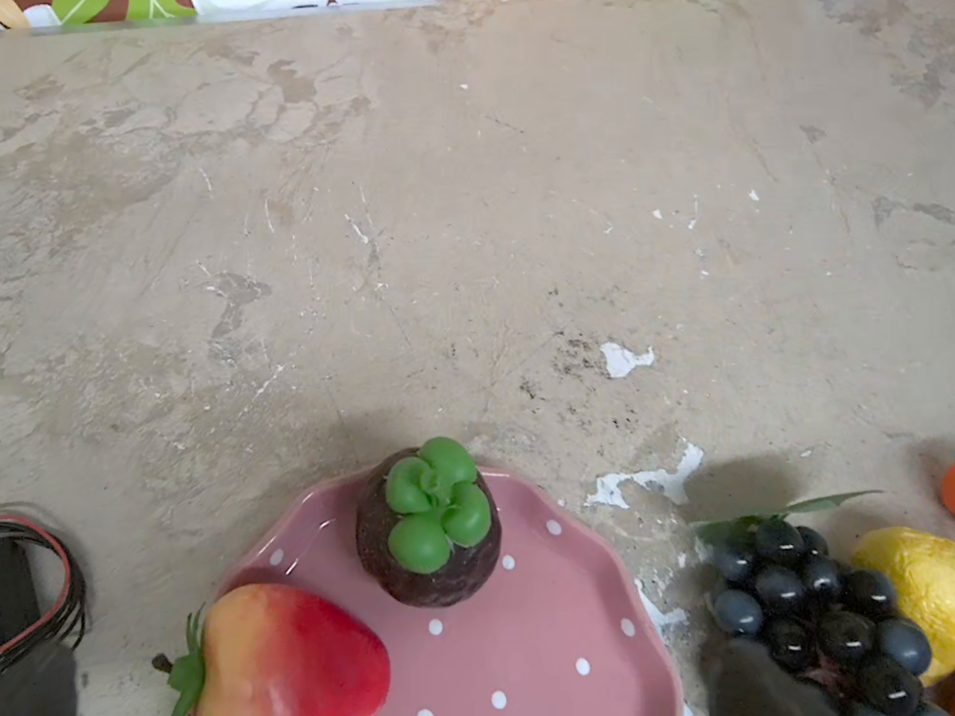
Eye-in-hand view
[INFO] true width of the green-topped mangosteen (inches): 2
